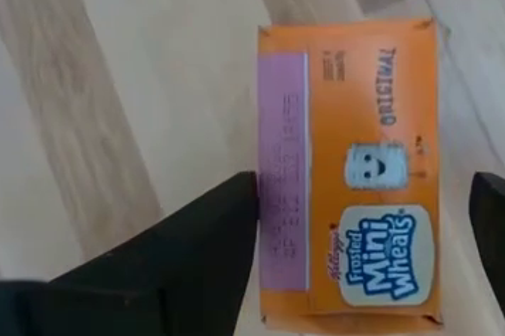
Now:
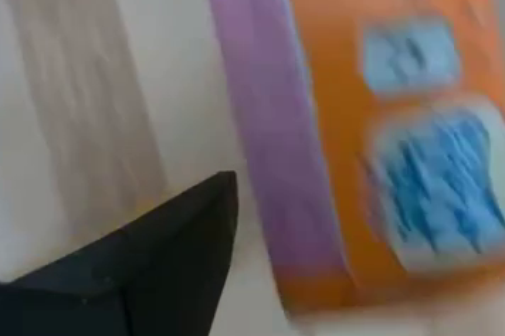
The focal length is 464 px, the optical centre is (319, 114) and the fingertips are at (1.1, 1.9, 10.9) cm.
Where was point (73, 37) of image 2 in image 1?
[83, 125]
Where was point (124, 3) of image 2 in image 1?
[121, 91]
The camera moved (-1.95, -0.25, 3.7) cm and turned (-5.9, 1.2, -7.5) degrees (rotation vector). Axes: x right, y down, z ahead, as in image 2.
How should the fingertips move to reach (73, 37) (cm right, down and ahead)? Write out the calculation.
Match in image 1: (83, 125)
Lens distortion: small
Corrected for the turn = (83, 125) rotated by (5.9, -1.2, 7.5) degrees = (73, 45)
Parallax in y = 45 − 37 = 8 px, too small to triangulate
Depth ≈ 18.7 cm
Right of the camera = (x − centre x) × depth ÷ focal length = (73 − 319) × 18.7 ÷ 464 = -9.9 cm
Down from the camera = (y − centre y) × depth ÷ focal length = (37 − 114) × 18.7 ÷ 464 = -3.1 cm
Offset = (right, down, depth) − fingertips = (-9.9, -3.1, 18.7) − (1.1, 1.9, 10.9) = (-11.0, -5.0, 7.8) cm
Between the fingers? no
